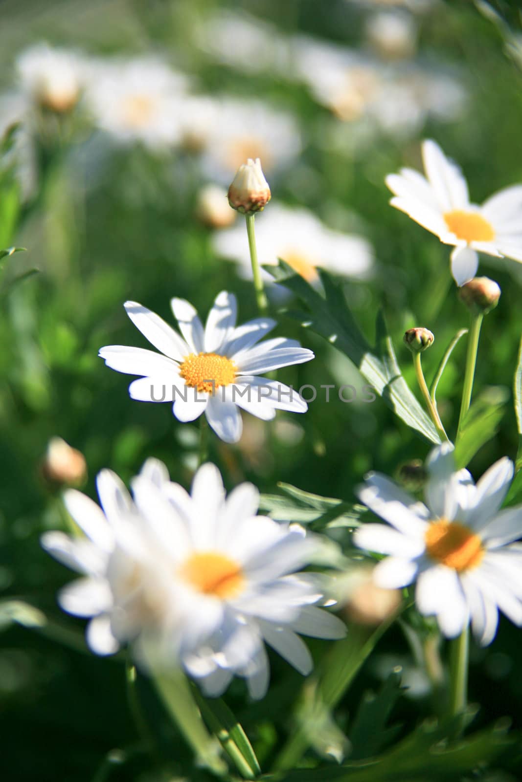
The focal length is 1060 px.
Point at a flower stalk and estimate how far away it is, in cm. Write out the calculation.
Position in the image: (256, 266)
Opposite edges: (248, 213), (263, 314)
Apparent size = sqrt((263 - 248)^2 + (314 - 213)^2) = 102 px
Actual size ≈ 2.4 cm
Distance from the camera = focal length * actual size / apparent size = 1060 * 2.4 / 102 = 24.9 cm
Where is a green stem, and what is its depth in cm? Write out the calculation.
Position in the image: (470, 367)
Opposite edges: (458, 438), (480, 313)
Apparent size = sqrt((480 - 458)^2 + (438 - 313)^2) = 127 px
Actual size ≈ 2.7 cm
Distance from the camera = focal length * actual size / apparent size = 1060 * 2.7 / 127 = 22.5 cm
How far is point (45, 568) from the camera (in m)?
0.29
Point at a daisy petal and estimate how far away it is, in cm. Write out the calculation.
Position in the image: (138, 361)
Opposite edges: (98, 353), (178, 371)
Apparent size = sqrt((178 - 98)^2 + (371 - 353)^2) = 82 px
Actual size ≈ 1.7 cm
Distance from the camera = focal length * actual size / apparent size = 1060 * 1.7 / 82 = 22.0 cm
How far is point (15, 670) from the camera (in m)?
0.32
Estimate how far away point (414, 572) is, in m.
0.20
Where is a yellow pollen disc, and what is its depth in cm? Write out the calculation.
Position in the image: (213, 574)
Opposite edges: (183, 565), (243, 584)
Apparent size = sqrt((243 - 183)^2 + (584 - 565)^2) = 63 px
Actual size ≈ 1.2 cm
Distance from the camera = focal length * actual size / apparent size = 1060 * 1.2 / 63 = 20.2 cm
